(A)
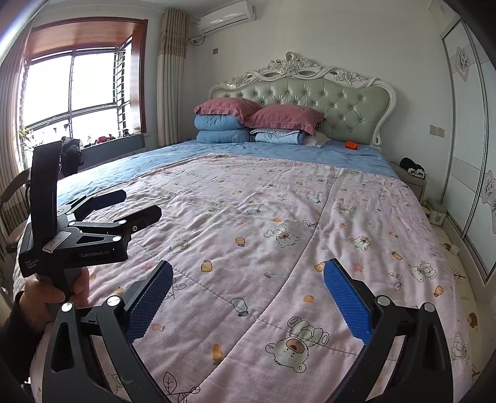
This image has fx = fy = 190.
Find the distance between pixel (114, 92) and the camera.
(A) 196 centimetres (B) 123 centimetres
(A)
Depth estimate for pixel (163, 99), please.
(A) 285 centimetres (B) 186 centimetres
(B)
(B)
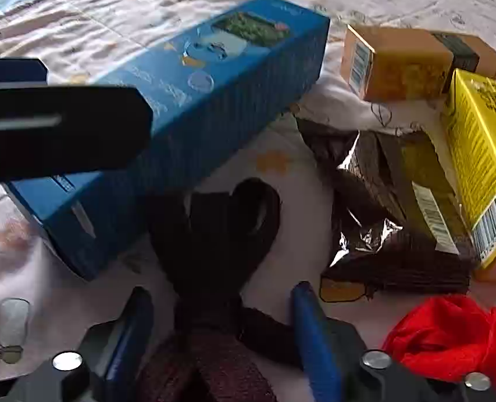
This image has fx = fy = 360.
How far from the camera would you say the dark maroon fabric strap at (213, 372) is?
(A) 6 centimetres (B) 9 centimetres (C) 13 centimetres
(B)
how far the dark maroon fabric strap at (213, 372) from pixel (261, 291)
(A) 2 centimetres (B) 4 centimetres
(B)
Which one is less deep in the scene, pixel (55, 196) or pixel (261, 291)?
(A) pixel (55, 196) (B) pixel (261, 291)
(A)
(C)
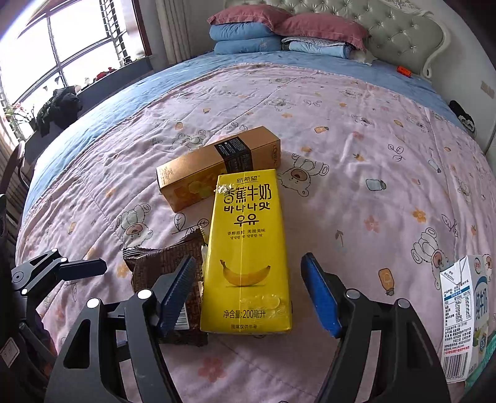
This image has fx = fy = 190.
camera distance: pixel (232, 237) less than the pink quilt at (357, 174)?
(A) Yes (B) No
(A)
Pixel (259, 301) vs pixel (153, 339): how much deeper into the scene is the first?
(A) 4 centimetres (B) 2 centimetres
(A)
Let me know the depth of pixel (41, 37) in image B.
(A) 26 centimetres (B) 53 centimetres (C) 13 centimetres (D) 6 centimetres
(A)
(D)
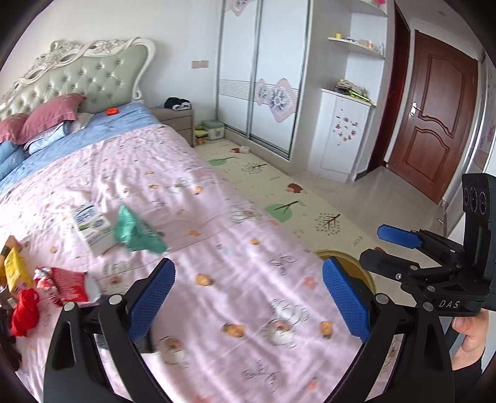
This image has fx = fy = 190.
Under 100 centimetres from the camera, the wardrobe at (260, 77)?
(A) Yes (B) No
(B)
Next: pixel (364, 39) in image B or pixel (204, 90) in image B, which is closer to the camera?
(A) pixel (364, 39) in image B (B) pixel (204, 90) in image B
(B)
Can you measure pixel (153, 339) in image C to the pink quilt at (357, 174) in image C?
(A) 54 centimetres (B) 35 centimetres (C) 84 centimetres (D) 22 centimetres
(D)
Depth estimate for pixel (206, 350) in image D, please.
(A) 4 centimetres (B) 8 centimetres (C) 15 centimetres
(C)
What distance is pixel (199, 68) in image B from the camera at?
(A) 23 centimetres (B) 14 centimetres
(B)
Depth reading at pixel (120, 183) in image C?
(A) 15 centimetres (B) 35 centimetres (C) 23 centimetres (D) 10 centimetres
(C)
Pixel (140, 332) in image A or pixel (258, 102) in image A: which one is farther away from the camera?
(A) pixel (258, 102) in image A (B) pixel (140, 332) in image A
(A)
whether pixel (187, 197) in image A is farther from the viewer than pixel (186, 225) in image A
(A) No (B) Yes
(B)
